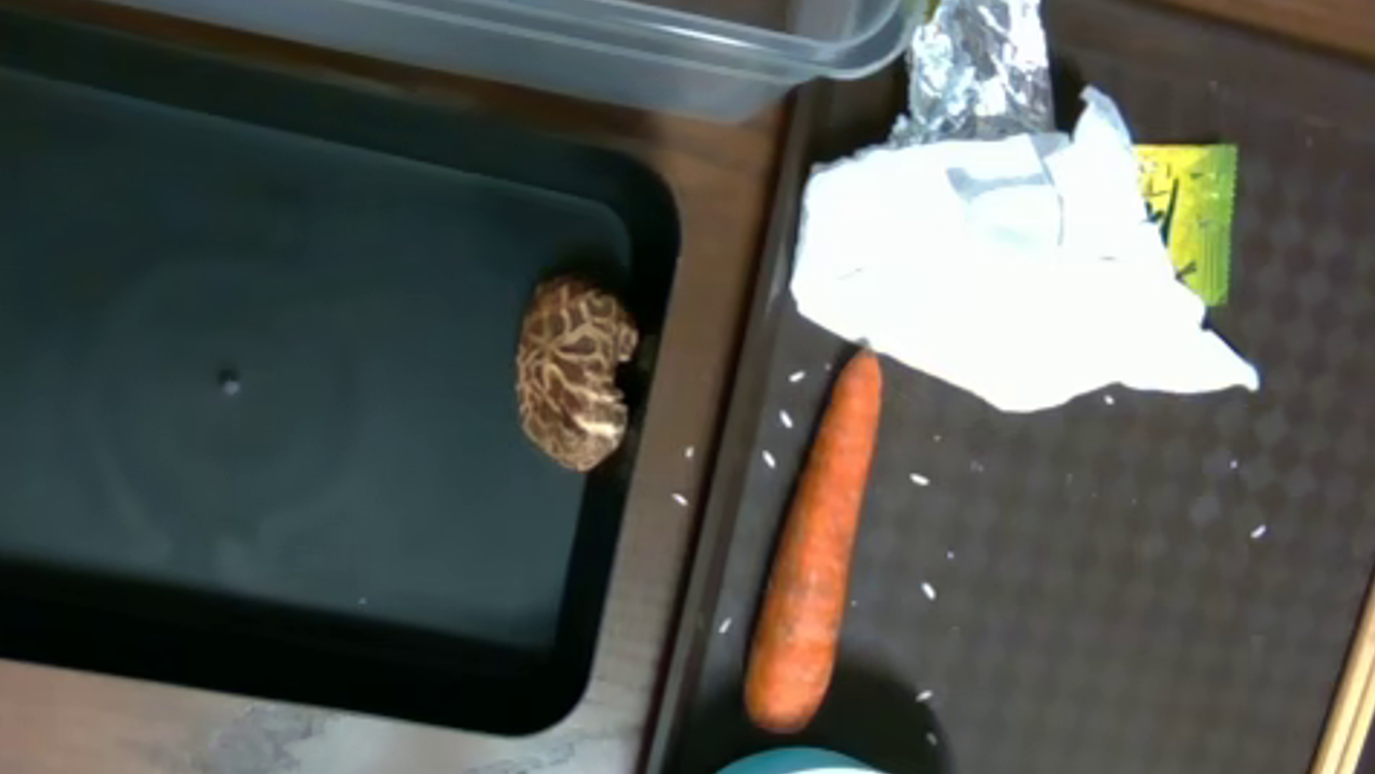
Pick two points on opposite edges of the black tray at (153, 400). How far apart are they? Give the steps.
Physical size ≈ 19.7 cm
Edge pixels: (112, 670), (205, 62)
Size in the image = √((205 - 112)² + (670 - 62)²) = 615 px
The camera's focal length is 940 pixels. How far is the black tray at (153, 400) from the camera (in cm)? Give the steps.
Depth = focal length · physical size / size in the image = 940 · 19.7 / 615 = 30.1 cm
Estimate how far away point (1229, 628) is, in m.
0.36
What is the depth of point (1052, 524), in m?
0.35
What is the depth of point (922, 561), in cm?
34.6
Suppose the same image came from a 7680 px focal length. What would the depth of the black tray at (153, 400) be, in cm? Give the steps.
Depth = focal length · physical size / size in the image = 7680 · 19.7 / 615 = 246.0 cm
